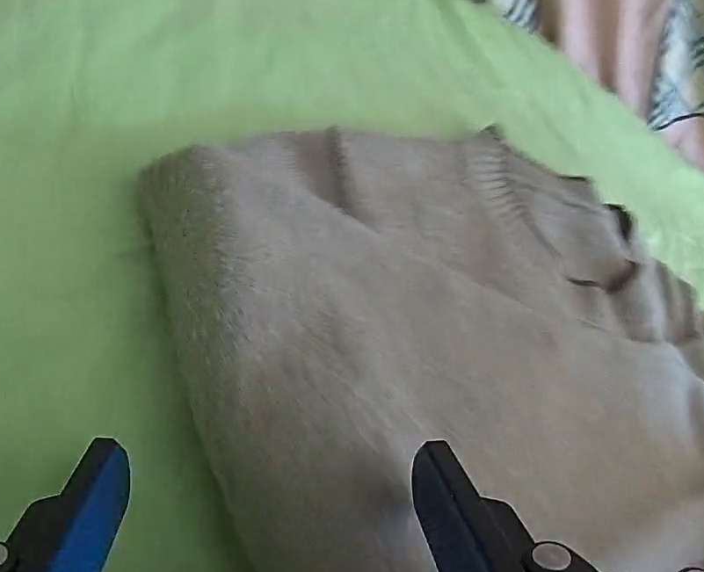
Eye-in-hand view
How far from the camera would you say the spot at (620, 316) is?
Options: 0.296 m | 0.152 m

0.296 m

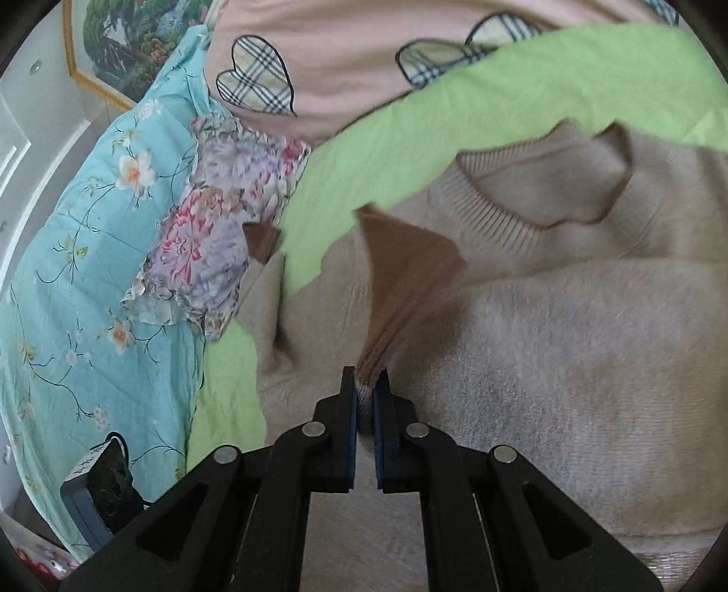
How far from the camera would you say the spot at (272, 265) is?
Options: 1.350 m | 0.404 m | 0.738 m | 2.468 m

0.404 m

